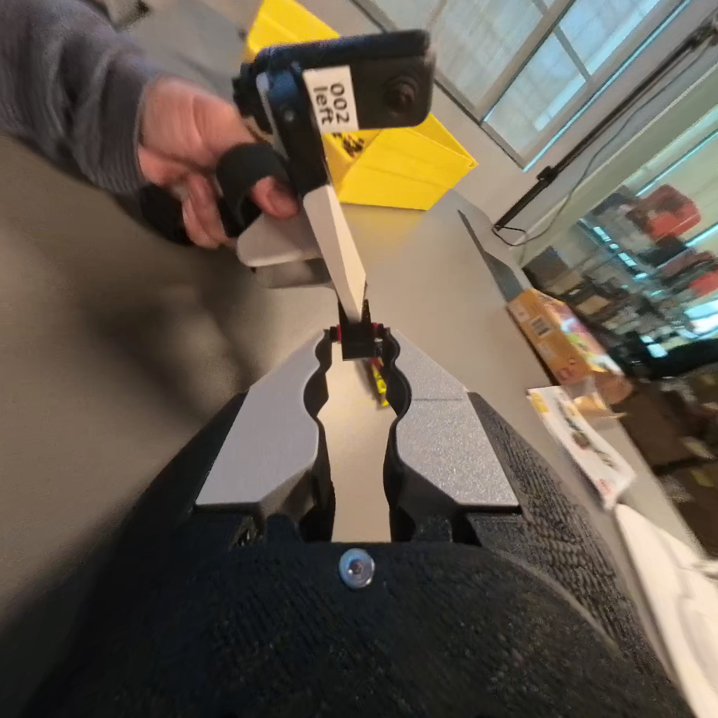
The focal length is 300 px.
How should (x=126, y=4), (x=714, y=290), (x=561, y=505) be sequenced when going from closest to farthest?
(x=561, y=505) < (x=126, y=4) < (x=714, y=290)

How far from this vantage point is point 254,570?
50 millimetres

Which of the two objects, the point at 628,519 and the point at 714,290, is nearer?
the point at 628,519

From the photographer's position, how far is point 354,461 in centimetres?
18.5

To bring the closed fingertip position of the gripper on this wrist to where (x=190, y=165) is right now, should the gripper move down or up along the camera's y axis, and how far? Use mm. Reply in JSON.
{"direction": "up", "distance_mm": 101}

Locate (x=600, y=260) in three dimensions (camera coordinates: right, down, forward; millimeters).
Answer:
(3114, -1268, 3892)

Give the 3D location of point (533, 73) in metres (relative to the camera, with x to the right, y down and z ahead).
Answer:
(1.407, -2.303, 2.430)

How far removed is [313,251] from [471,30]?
3196 millimetres

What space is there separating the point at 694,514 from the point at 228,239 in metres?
2.93

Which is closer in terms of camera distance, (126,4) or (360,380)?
(360,380)

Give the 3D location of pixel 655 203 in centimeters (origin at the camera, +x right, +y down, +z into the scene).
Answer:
(297.4, -156.1, 301.9)

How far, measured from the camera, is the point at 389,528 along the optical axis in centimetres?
17.4

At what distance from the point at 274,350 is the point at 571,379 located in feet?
1.38

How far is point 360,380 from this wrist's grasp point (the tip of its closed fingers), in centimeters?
7.9

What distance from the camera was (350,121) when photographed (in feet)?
0.68

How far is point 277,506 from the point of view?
0.214 feet

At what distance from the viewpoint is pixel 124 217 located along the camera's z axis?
0.19 metres

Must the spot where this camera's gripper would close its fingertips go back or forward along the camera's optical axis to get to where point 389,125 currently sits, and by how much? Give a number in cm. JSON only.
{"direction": "forward", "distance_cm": 5.4}

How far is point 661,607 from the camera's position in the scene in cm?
26.7

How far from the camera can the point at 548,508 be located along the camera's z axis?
0.06 metres

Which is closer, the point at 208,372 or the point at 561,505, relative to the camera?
the point at 561,505

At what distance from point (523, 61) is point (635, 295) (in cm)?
319.9

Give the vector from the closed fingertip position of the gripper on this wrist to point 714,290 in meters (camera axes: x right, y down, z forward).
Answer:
(4.516, -0.858, 3.674)

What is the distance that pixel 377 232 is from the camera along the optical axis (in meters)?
0.39

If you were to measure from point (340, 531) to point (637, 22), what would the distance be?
12.986ft

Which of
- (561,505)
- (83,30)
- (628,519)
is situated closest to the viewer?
(561,505)

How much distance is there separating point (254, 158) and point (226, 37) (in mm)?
534
